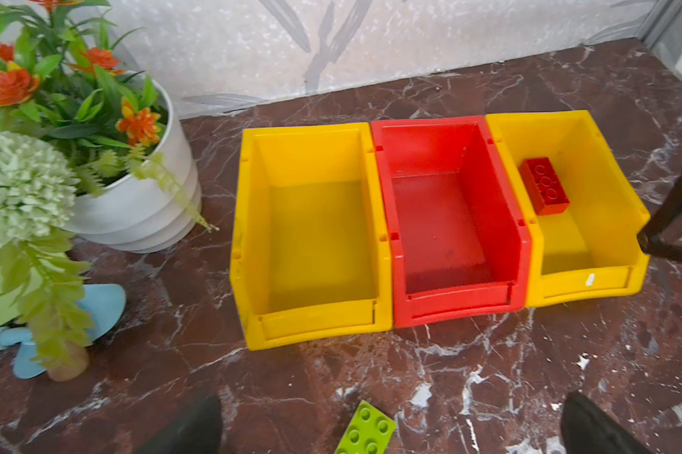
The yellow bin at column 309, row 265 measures 12.1 centimetres across.
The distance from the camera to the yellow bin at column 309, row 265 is 34.4 centimetres.
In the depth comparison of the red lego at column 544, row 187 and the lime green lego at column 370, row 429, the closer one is the lime green lego.
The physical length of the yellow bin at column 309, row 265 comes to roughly 18.2 centimetres.
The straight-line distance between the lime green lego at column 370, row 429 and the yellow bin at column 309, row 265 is 14.9 centimetres.
